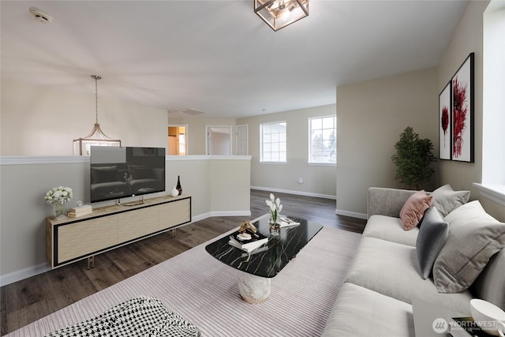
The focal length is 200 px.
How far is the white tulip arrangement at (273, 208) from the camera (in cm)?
206.6
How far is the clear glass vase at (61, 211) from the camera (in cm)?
208.6
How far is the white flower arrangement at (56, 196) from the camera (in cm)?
202.3
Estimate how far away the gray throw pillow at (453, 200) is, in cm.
180.7
